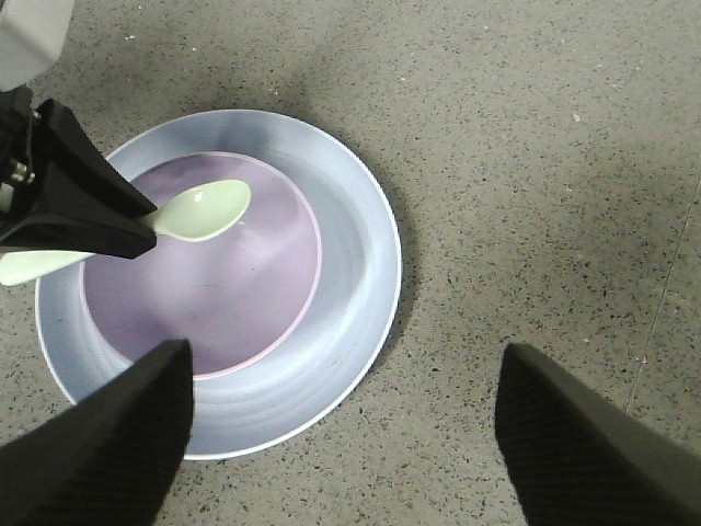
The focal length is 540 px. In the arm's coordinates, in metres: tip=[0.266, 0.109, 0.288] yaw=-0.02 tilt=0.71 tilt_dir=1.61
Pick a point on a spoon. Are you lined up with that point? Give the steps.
Spoon: at (208, 208)
Going straight down, the gripper lands at: (361, 417)
Offset right in the picture ≈ -0.077 m
Offset up in the picture ≈ 0.097 m
Picture right, in the arm's axes = (cos(yaw), sin(yaw)) = (cos(-0.02), sin(-0.02)) = (1.000, -0.020)
Picture up, in the arm's axes = (-sin(yaw), cos(yaw)) = (0.020, 1.000)
Move = offset right × picture right + offset up × picture up = -0.077 × (1.000, -0.020) + 0.097 × (0.020, 1.000) = (-0.075, 0.099) m
New position = tip + move = (0.266, 0.109) + (-0.075, 0.099) = (0.191, 0.208) m
Length of the move = √((-0.075)² + 0.099²) = 0.124 m
Lined up (within 0.02 m)? 0.124 ≥ 0.02, so no
